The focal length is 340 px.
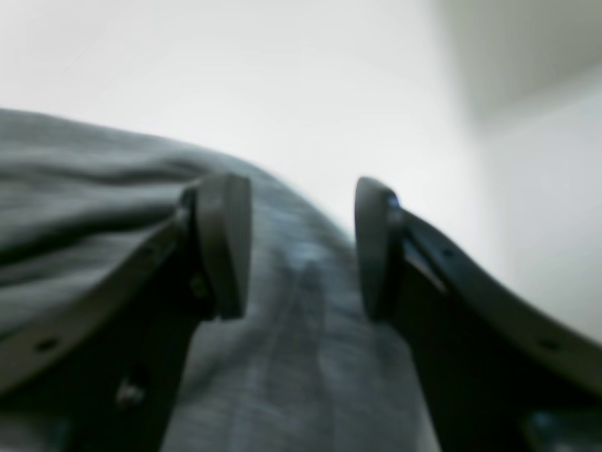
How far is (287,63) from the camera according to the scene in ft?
0.64

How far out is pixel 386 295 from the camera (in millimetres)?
91

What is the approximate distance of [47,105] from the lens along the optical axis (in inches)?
7.08

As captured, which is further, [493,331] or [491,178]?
[491,178]

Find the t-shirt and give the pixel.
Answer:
(24,206)

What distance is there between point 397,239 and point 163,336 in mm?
60

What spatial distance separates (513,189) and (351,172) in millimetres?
84

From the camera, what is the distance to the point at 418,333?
8.2cm

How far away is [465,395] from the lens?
66mm

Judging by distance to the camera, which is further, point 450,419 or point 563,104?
point 563,104

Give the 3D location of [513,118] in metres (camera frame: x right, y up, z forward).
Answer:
(0.117, 0.059, 0.189)

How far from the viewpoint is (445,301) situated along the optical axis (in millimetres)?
69

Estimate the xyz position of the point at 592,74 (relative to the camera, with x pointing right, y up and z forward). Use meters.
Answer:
(0.173, 0.090, 0.201)

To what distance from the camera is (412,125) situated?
18.5 centimetres

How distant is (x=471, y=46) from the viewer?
0.20 metres

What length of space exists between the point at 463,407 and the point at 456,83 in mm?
182

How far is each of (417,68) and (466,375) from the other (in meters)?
0.18
